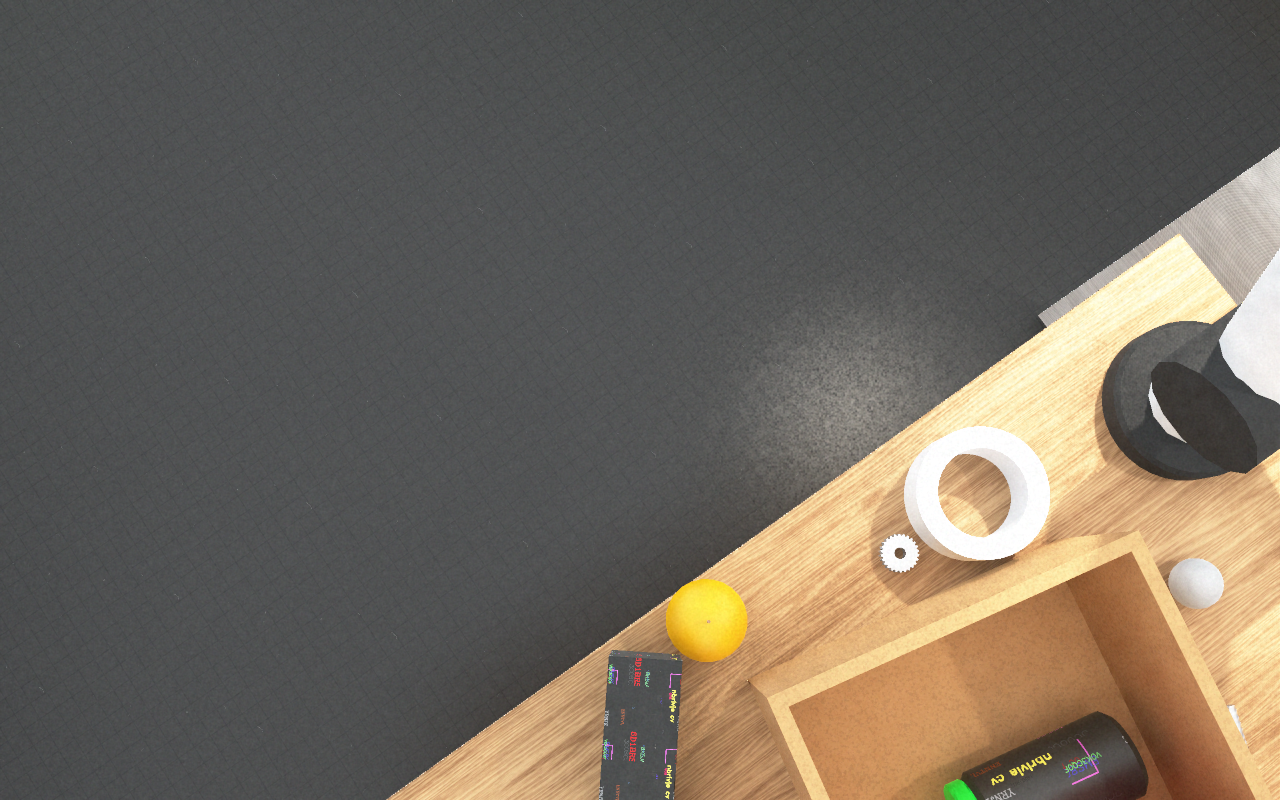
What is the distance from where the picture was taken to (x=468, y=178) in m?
1.81

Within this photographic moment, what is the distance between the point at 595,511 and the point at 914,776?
2.628 ft

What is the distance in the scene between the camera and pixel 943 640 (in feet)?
3.34

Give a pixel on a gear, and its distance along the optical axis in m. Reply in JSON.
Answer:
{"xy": [907, 553], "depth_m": 1.022}

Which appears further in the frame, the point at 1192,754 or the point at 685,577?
the point at 685,577

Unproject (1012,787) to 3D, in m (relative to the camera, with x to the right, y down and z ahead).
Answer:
(0.295, 0.307, 0.934)

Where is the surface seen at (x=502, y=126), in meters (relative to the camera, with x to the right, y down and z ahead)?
(-0.212, -0.422, 1.821)

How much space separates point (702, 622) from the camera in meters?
0.96

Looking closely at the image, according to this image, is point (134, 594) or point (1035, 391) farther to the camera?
point (134, 594)

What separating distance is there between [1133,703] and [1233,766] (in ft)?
0.47

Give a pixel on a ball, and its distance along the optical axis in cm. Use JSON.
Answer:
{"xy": [1196, 583], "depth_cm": 98.7}

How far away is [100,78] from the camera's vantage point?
1837 mm

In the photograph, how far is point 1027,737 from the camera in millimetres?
1005

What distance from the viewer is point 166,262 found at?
1.79m

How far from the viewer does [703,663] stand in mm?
1020

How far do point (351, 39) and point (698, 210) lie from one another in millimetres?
608

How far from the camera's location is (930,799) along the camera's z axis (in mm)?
998

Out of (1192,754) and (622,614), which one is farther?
(622,614)

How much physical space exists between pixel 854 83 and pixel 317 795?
1323 mm
